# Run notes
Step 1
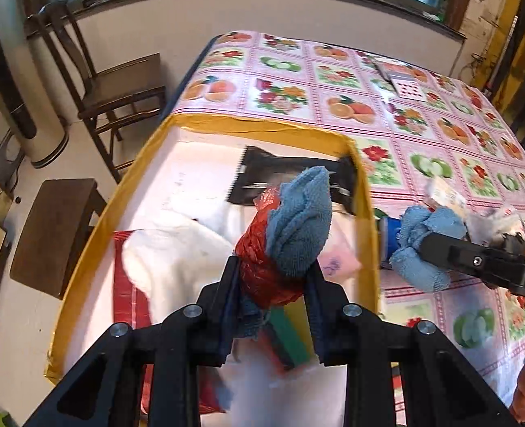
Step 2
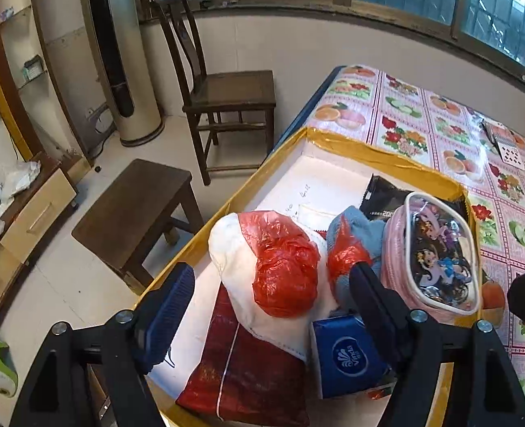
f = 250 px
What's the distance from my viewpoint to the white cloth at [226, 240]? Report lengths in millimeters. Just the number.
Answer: 177
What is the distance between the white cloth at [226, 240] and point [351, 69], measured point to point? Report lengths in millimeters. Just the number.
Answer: 572
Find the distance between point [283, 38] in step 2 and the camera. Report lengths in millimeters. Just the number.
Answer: 1117
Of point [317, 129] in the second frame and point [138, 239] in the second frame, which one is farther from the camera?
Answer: point [138, 239] in the second frame
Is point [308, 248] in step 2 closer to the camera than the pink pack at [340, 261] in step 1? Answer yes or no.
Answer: yes
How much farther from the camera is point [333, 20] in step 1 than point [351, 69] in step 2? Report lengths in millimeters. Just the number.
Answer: 420
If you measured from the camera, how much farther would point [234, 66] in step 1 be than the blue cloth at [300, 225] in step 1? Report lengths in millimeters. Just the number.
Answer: 312
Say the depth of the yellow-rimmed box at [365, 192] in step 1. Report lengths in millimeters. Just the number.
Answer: 221
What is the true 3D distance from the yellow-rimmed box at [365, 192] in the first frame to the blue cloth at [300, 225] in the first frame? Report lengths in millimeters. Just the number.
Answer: 149
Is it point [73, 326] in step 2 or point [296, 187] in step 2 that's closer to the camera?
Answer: point [296, 187] in step 2
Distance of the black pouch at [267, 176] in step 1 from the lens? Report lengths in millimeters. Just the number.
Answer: 237
